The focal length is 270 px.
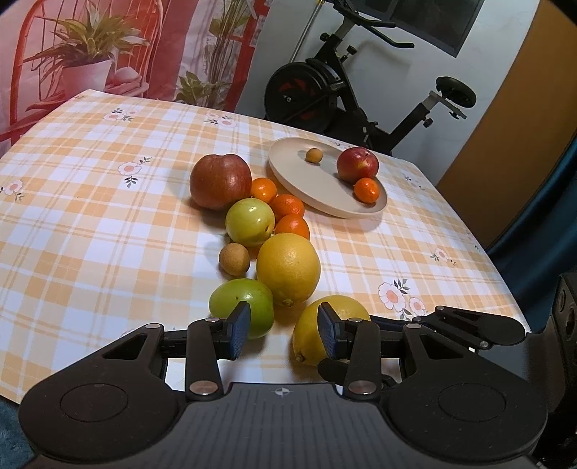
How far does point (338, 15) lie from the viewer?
47.64 inches

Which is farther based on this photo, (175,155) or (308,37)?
(308,37)

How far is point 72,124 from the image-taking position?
315 millimetres

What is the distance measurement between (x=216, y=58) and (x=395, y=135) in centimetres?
87.0

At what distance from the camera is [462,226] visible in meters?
0.51

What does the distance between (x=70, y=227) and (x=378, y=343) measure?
277 millimetres

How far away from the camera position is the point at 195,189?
256 millimetres

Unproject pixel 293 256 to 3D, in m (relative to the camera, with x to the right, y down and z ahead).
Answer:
(0.008, 0.009, 0.210)

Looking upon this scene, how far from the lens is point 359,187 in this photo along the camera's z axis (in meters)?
0.39

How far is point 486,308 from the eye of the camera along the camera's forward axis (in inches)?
13.39

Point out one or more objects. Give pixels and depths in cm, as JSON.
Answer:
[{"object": "green fruit", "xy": [258, 303], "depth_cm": 18.2}]

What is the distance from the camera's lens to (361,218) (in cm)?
34.8

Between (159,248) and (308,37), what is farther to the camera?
(308,37)

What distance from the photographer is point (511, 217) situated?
2.281 ft

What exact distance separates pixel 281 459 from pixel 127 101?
1.930 feet

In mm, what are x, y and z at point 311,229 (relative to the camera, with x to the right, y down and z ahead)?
(35, -18, 324)

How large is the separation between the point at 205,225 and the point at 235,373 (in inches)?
6.01

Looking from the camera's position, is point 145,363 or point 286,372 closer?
point 145,363
